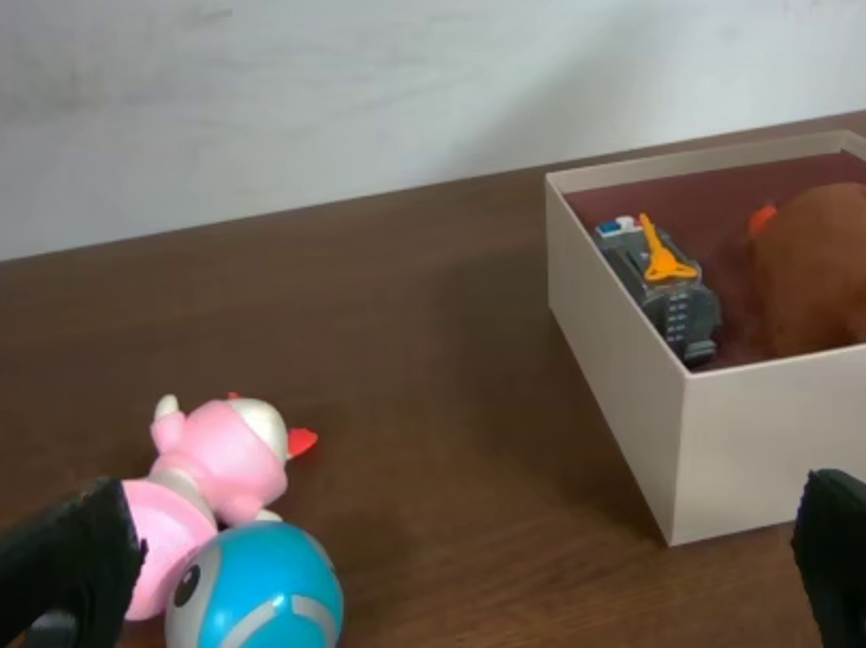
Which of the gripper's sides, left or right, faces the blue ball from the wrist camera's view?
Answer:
Left.
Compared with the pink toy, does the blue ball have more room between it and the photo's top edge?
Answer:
Yes.
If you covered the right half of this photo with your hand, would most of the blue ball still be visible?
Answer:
Yes.
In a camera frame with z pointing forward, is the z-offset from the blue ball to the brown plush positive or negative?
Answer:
Positive.
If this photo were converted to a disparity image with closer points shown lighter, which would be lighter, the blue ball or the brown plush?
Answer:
The blue ball.
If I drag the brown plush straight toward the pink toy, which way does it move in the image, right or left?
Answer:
Left.
